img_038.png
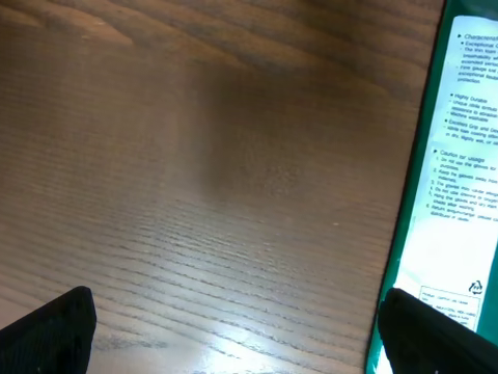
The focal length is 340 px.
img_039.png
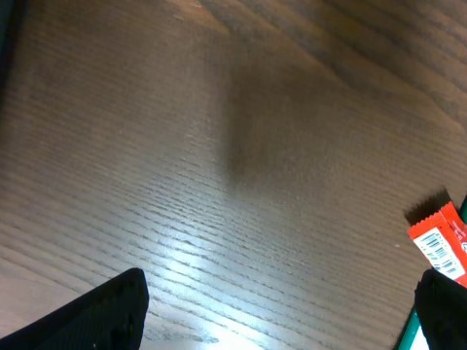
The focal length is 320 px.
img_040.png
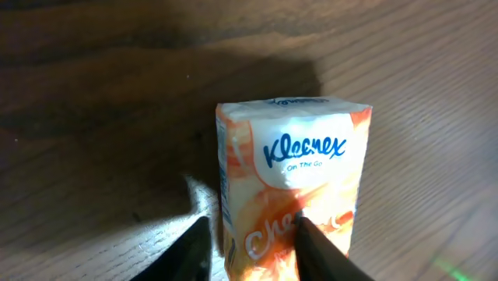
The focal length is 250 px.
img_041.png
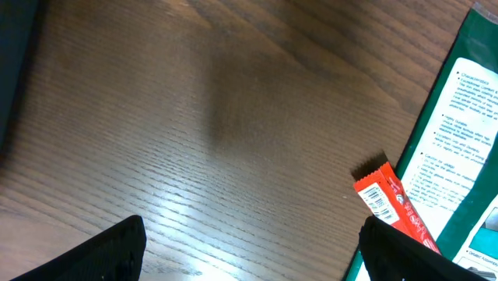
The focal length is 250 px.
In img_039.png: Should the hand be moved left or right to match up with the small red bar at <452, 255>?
That's right.

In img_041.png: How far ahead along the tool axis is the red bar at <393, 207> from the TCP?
The red bar at <393, 207>: 78 mm.

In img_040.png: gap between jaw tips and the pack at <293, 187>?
The gap is 27 mm.

